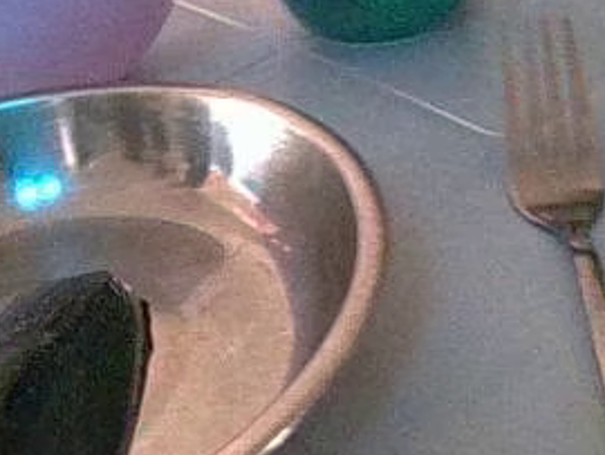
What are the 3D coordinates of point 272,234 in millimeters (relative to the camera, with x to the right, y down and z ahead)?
(-7, 2, 213)

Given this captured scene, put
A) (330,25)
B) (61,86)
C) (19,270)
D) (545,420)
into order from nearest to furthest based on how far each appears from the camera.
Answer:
1. (545,420)
2. (19,270)
3. (61,86)
4. (330,25)

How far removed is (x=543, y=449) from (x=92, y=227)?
0.126 m

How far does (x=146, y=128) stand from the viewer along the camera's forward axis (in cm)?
23.6

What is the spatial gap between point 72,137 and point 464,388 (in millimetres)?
126

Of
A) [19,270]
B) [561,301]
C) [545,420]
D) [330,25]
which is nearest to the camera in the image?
[545,420]

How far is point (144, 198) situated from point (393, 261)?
0.069 metres

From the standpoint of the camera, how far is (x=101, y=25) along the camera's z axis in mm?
257

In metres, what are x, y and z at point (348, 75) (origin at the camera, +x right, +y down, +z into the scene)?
(0.015, -0.050, 0.299)

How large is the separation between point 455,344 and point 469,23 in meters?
0.175

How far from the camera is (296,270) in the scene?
0.662ft

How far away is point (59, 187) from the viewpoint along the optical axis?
237mm

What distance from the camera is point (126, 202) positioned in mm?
233

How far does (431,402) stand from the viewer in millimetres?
168

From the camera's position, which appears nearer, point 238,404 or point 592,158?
point 238,404

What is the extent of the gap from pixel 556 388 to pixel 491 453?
0.020 meters

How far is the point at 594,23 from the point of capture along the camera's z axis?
31.0cm

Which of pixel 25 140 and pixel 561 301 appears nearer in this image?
pixel 561 301

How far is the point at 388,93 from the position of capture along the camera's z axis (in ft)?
0.928

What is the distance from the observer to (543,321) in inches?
7.20

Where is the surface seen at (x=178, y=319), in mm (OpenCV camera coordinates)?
(-27, 20, 200)

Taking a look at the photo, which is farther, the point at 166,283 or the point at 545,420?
the point at 166,283

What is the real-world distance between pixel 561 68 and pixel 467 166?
65 millimetres
